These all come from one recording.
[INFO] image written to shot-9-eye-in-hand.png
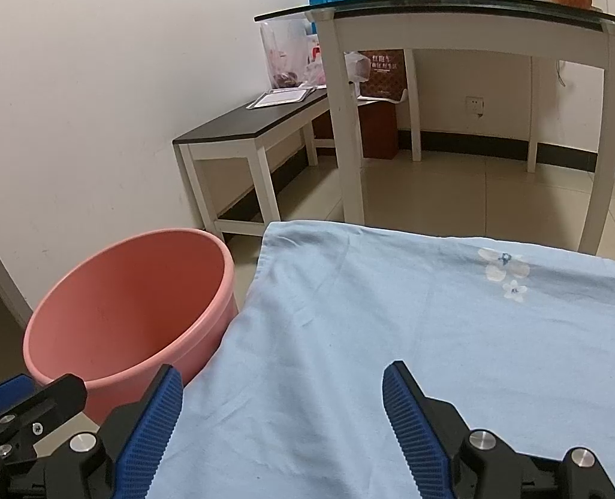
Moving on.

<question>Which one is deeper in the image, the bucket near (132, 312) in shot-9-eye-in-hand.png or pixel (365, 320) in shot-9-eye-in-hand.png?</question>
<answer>the bucket near (132, 312) in shot-9-eye-in-hand.png</answer>
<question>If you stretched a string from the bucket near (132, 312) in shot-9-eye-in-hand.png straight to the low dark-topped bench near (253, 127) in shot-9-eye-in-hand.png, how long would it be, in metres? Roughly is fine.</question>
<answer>about 0.74 m</answer>
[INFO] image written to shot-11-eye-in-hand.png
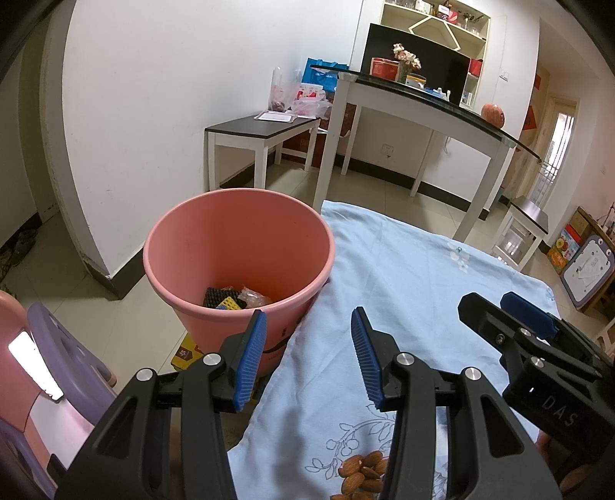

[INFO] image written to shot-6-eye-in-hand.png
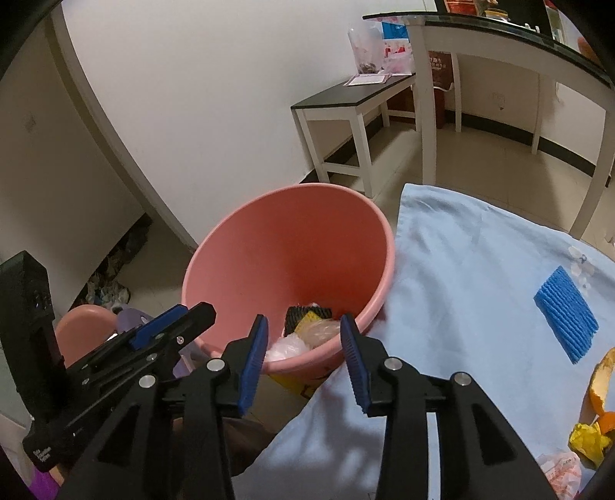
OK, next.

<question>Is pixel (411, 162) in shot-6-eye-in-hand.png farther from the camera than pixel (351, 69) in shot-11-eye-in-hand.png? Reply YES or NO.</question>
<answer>NO</answer>
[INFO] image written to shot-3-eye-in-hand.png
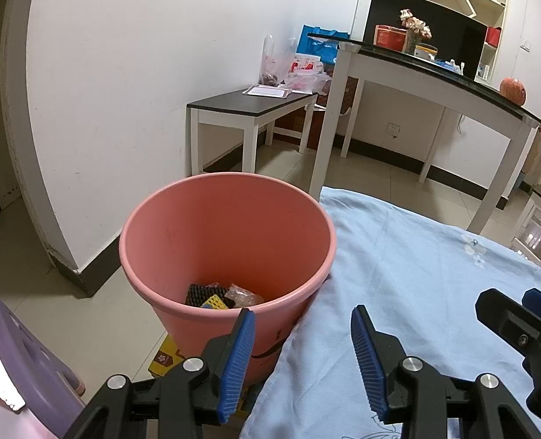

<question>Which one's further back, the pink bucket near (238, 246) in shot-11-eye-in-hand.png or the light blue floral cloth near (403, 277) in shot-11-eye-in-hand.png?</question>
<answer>the pink bucket</answer>
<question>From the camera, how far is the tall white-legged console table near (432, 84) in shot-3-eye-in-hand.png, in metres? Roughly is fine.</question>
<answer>about 0.58 m</answer>
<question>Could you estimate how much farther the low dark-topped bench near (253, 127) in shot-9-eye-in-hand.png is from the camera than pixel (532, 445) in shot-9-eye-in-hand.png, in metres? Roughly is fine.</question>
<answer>about 0.84 m</answer>
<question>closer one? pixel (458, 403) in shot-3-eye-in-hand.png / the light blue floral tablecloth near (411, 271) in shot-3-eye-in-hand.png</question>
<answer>pixel (458, 403) in shot-3-eye-in-hand.png</answer>
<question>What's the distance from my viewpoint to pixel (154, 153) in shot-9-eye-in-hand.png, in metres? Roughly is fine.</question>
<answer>about 1.01 m</answer>
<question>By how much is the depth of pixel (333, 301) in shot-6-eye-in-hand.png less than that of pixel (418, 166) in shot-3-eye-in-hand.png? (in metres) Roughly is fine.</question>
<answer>1.37 m</answer>
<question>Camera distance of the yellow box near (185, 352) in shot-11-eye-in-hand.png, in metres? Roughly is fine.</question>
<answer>about 0.35 m</answer>
